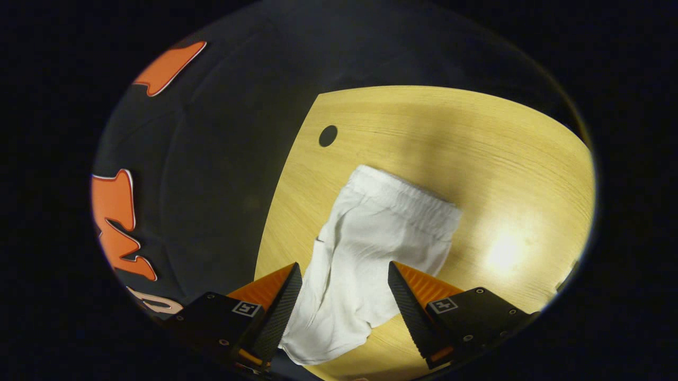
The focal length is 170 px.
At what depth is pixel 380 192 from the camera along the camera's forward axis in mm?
226

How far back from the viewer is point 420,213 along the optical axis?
187mm

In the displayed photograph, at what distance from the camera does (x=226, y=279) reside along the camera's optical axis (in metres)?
0.440

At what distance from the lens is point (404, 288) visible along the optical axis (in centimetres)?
9.4

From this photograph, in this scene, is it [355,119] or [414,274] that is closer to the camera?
[414,274]

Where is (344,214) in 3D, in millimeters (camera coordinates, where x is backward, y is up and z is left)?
(-262, -34, -6)

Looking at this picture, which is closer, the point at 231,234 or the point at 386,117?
the point at 386,117

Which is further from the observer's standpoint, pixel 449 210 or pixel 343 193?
pixel 343 193

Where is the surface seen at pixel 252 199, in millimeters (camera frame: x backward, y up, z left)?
(-455, -17, 258)

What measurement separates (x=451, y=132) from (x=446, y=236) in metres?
0.163

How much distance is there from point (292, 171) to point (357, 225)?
0.278m

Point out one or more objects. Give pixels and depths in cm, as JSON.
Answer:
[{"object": "wooden bench", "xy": [477, 174], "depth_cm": 15.8}, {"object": "folded white trousers", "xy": [371, 248], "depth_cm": 21.5}]

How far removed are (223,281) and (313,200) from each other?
1.669 ft

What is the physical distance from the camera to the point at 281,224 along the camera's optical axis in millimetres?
423

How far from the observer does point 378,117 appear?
0.287m

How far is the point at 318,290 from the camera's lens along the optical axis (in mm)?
266

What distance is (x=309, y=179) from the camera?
38.0 cm

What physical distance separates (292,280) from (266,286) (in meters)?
0.023
